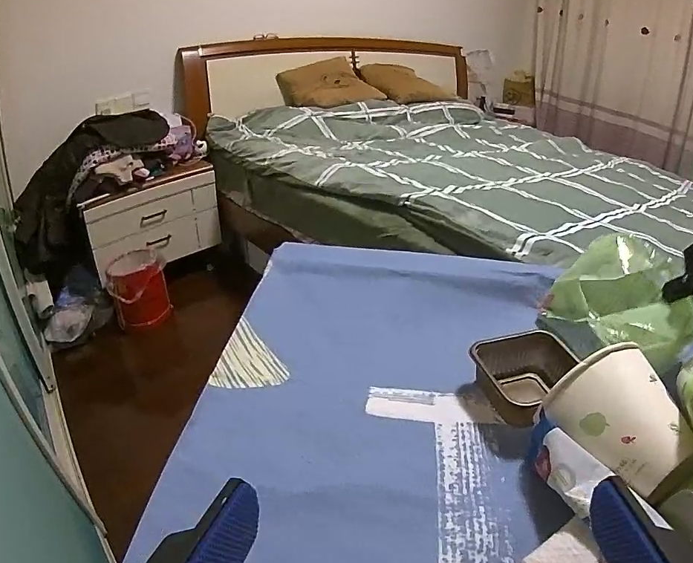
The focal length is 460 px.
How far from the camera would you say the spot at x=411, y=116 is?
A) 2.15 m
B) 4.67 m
A)
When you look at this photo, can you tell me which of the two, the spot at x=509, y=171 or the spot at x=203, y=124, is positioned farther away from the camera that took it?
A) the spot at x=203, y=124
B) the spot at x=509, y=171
A)
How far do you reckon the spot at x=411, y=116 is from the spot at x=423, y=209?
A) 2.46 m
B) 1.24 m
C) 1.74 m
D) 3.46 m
B)
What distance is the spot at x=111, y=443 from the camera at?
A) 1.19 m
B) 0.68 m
A)
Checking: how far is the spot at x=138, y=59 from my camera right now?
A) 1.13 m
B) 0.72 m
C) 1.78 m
C)
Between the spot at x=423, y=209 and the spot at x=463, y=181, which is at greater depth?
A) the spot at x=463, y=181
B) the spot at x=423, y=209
A)
